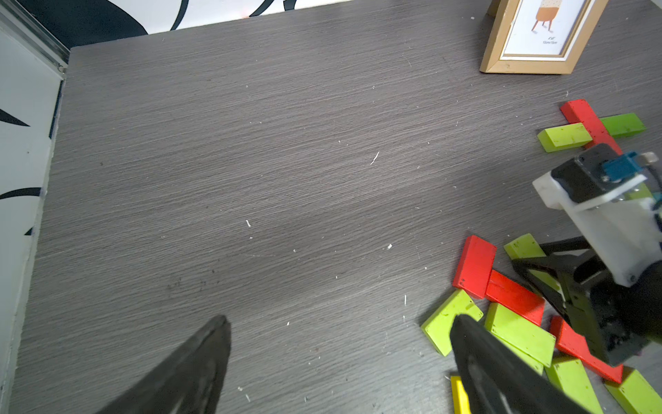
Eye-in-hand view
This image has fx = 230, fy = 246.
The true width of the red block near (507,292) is 3 cm.
